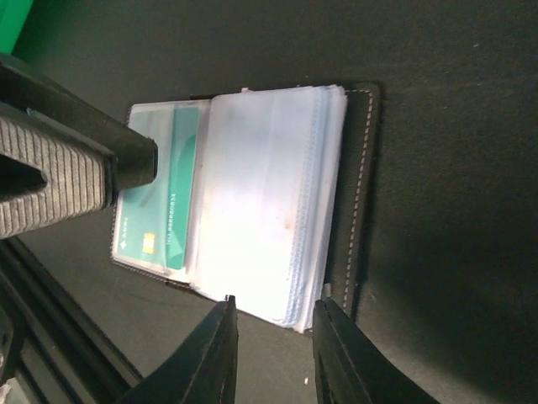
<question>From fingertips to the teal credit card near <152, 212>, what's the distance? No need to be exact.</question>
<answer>Around 0.11 m, I'd say.</answer>
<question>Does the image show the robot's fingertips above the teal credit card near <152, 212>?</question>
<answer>No.</answer>
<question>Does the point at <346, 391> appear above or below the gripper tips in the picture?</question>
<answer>The point at <346, 391> appears below the gripper tips in the picture.</answer>
